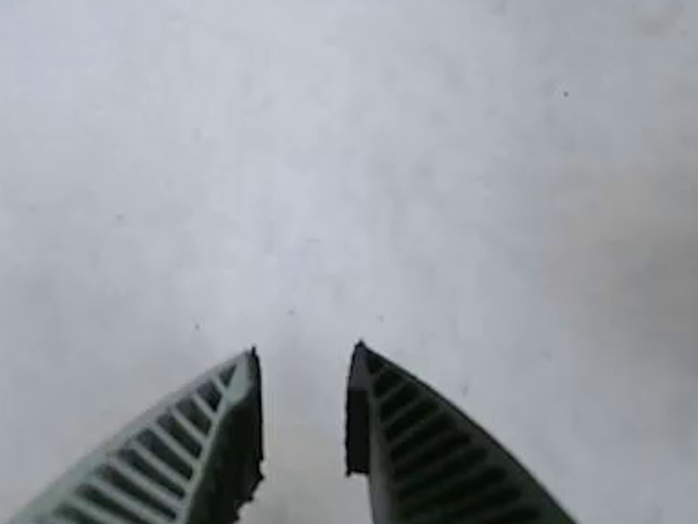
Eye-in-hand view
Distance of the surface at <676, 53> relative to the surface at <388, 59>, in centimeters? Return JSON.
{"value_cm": 6.8}

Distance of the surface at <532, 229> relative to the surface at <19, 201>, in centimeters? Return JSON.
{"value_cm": 13.5}

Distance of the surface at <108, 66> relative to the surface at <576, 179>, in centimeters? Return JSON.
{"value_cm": 12.8}

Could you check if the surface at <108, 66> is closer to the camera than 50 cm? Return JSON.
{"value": true}

